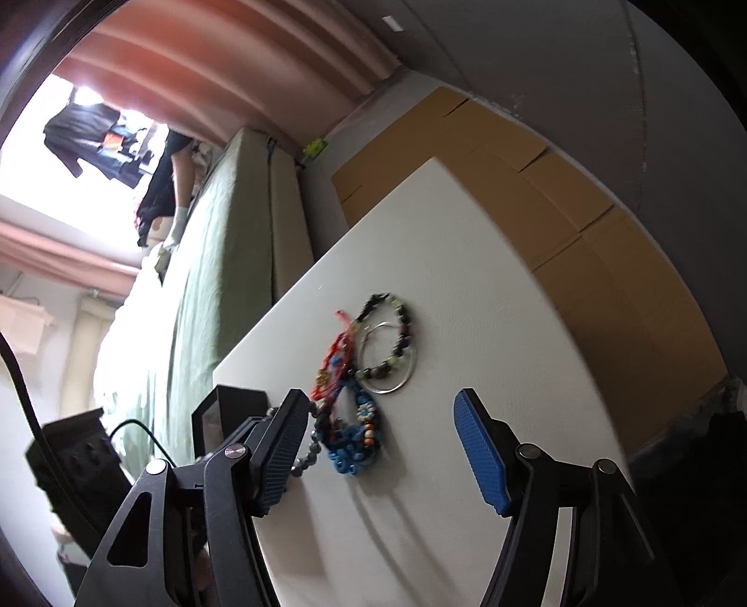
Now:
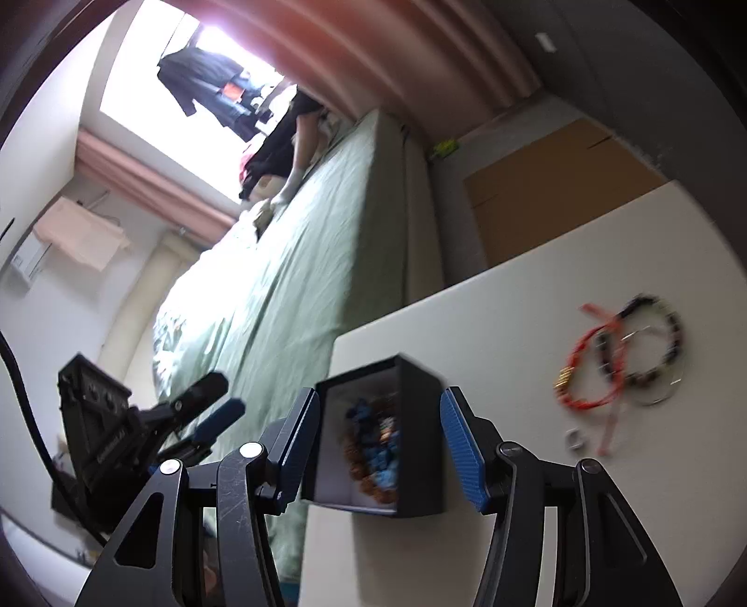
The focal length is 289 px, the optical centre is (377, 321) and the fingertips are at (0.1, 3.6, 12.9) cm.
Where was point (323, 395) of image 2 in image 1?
[200, 421]
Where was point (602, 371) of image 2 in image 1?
[348, 370]
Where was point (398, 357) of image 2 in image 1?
[218, 386]
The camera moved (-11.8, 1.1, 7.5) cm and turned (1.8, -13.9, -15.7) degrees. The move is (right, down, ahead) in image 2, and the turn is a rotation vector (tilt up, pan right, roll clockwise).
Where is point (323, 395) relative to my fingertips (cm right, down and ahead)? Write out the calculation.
Match in image 1: (200, 421)
Lens distortion: too large to triangulate
Depth ≈ 25.3 cm
Right of the camera ≈ -5.0 cm
Down from the camera ≈ 6.7 cm
From the fingertips = (right, down, depth) − fingertips = (-5.0, 6.7, 25.3) − (0.1, 3.6, 12.9) = (-5.1, 3.1, 12.4) cm
If I closed now, would that point be between the fingertips? no
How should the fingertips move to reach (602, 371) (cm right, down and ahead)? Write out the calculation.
Match in image 1: (348, 370)
Lens distortion: too large to triangulate
Depth ≈ 13.4 cm
Right of the camera ≈ 13.6 cm
Down from the camera ≈ 3.1 cm
From the fingertips = (right, down, depth) − fingertips = (13.6, 3.1, 13.4) − (0.1, 3.6, 12.9) = (13.5, -0.5, 0.5) cm
If I closed now, would that point be between the fingertips? no
